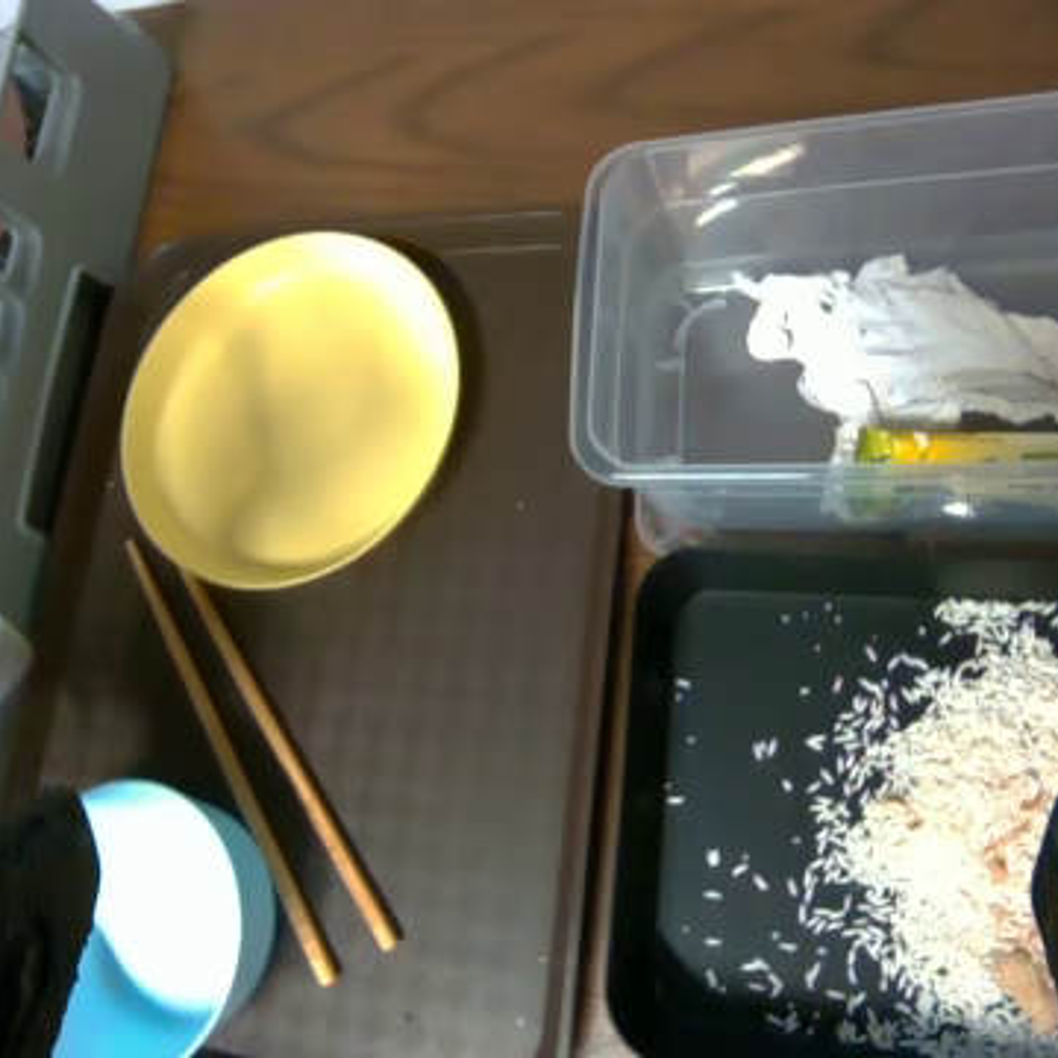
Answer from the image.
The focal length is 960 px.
What distance is the yellow plate at pixel [289, 409] from the camera at? Around 485 mm.
Depth to the shallow black tray at pixel [715, 642], please. Roughly 395 mm.
The yellow plate at pixel [289, 409] less wide than 300 mm? yes
